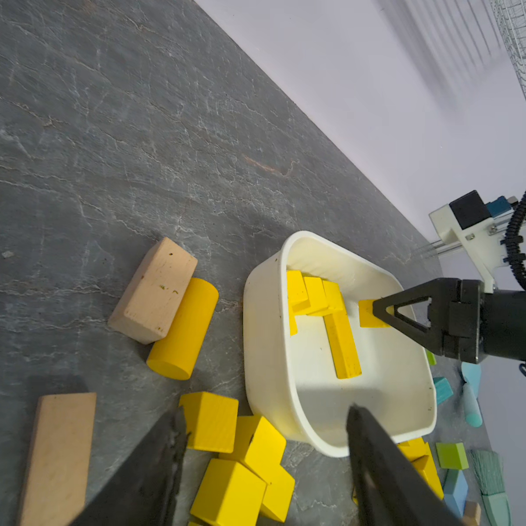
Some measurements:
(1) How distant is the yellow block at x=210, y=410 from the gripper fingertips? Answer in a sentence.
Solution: The distance separating the yellow block at x=210, y=410 from the fingertips is 10.3 centimetres.
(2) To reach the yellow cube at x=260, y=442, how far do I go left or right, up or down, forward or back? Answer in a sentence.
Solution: The TCP reaches the yellow cube at x=260, y=442 after a tool-frame translation of 0.1 centimetres to the right, 10.7 centimetres down and 6.4 centimetres forward.
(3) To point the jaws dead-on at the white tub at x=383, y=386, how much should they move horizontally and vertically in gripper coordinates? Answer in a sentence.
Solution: The sideways and vertical offset from the gripper's axis to the white tub at x=383, y=386 is 15.7 centimetres to the right and 21.7 centimetres down.
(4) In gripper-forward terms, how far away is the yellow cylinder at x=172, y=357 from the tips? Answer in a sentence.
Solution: Looking down the gripper's axis, the fingertips are behind the yellow cylinder by 7.5 centimetres.
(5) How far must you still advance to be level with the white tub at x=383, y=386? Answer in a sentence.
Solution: In the gripper's forward direction, the gap from the tips to the white tub measures 20.4 centimetres.
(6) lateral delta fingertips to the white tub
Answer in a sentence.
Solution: To be in line with the white tub, the fingertips should slide 15.7 centimetres to the right.
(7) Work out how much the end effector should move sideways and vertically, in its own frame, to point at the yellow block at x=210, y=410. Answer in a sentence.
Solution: The alignment correction needed for the yellow block at x=210, y=410 in the end effector's frame is 3.1 centimetres to the left and 7.5 centimetres down.
